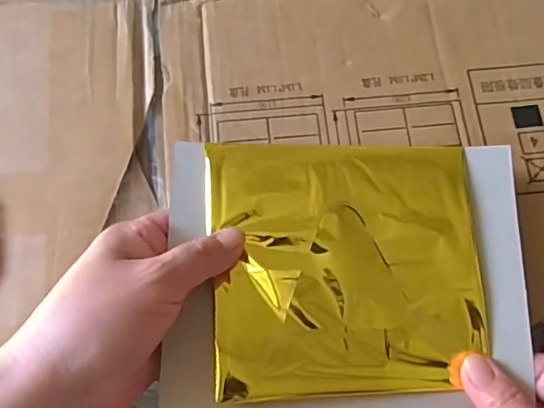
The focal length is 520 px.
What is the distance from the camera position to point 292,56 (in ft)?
1.15

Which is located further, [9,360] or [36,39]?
[36,39]

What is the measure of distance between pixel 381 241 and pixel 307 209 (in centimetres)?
4.4

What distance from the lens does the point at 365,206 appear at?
28.6 centimetres

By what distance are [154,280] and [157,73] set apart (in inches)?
6.77

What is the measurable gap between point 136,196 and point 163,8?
140mm

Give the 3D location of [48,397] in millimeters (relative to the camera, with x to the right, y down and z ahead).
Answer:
(-89, 78, 206)

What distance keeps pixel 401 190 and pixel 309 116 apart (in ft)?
0.28

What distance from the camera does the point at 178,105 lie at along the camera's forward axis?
339 millimetres

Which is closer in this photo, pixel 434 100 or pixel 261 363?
pixel 261 363

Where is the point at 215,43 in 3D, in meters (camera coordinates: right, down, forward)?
(-0.038, -0.109, 0.354)

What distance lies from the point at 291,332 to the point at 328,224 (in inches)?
2.44

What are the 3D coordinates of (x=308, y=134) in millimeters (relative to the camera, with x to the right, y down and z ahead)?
(24, -45, 337)

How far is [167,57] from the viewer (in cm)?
35.1

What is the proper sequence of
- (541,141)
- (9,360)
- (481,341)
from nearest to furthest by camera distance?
1. (9,360)
2. (481,341)
3. (541,141)

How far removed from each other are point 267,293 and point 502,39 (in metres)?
0.24

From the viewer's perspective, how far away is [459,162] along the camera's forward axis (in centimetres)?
29.7

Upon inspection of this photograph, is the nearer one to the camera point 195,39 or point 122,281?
point 122,281

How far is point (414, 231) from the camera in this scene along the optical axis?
28.6 centimetres

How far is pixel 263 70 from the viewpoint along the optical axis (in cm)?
34.8

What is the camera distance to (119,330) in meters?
0.22

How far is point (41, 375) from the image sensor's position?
0.673 feet

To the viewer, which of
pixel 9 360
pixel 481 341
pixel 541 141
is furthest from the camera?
pixel 541 141
